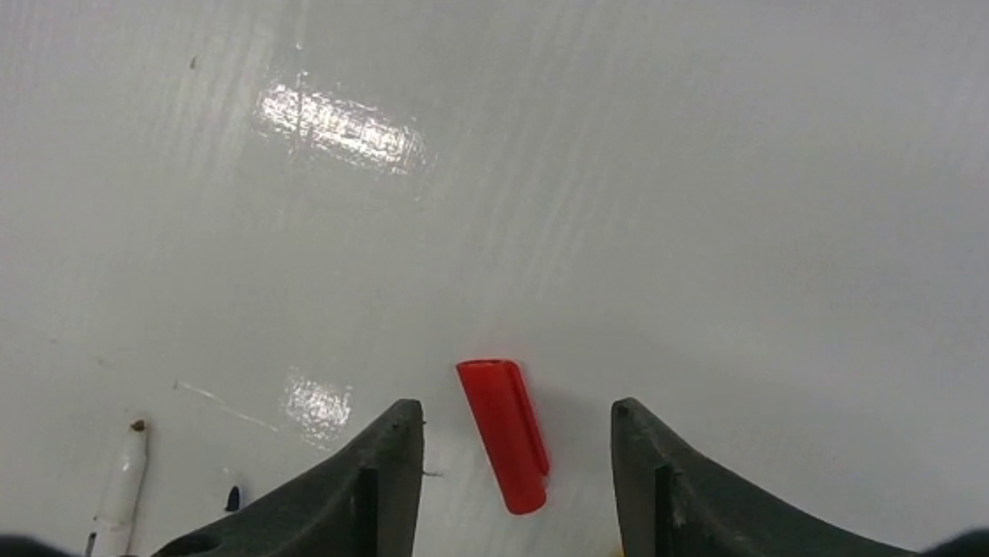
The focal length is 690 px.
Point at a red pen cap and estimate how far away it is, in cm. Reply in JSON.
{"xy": [499, 405], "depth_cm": 17.2}
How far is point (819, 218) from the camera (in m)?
0.164
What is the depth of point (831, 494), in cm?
17.8
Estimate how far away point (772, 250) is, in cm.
16.6
